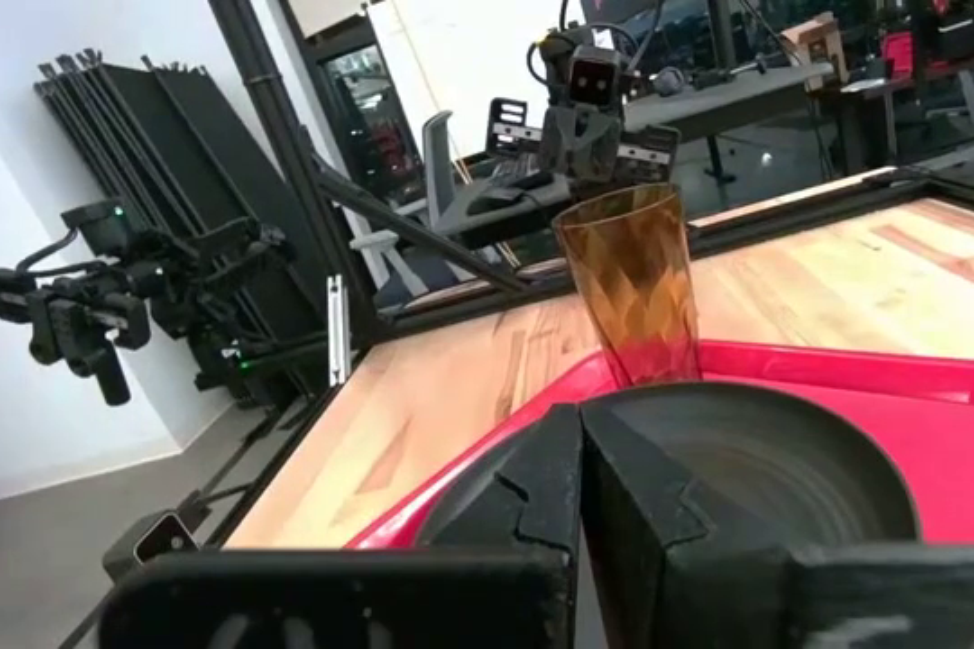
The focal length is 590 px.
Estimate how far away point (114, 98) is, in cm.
241.6
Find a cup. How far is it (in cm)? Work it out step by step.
Location: (621, 235)
Opposite edges: (581, 295), (690, 279)
Apparent span = √((690 - 581)² + (295 - 279)²) = 110 px
Real span ≈ 8.0 cm
Distance from the camera = focal length · real span / apparent span = 590 · 8.0 / 110 = 42.9 cm
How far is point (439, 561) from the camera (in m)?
0.04
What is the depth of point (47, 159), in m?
2.47
